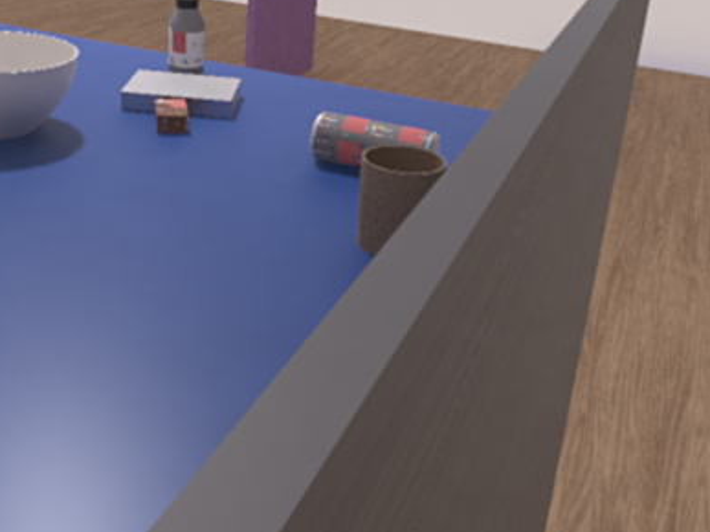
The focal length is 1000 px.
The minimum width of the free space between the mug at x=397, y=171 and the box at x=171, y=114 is 11.3 inches.
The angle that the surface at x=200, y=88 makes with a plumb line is 89 degrees.
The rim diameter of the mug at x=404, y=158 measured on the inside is 2.8 inches.
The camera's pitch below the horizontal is 26 degrees.
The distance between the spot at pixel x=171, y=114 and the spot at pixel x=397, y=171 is 13.3 inches.
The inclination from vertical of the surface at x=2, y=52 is 17 degrees.
